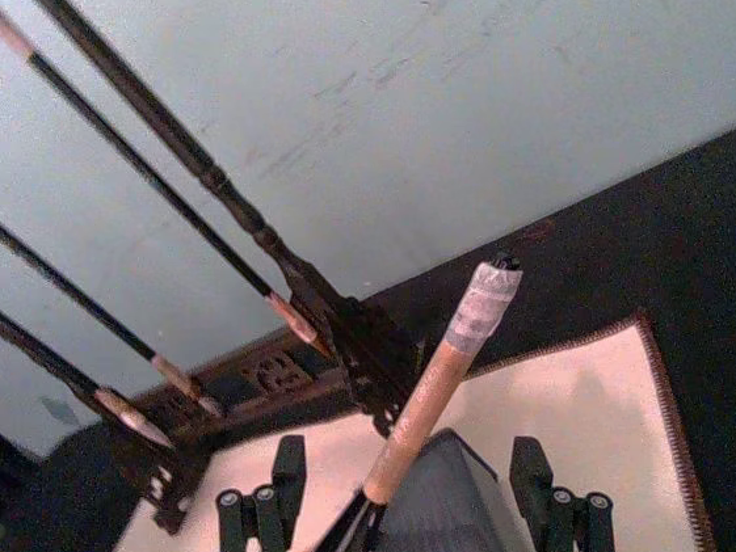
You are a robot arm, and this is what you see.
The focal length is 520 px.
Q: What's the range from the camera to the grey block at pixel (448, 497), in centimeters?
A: 22.7 cm
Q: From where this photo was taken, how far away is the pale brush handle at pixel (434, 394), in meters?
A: 0.186 m
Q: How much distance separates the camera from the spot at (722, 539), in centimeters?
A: 19.1 cm
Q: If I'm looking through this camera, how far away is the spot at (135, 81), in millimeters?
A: 240 mm
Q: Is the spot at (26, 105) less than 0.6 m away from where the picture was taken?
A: yep
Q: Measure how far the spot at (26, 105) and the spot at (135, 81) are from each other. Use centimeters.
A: 31.9 cm
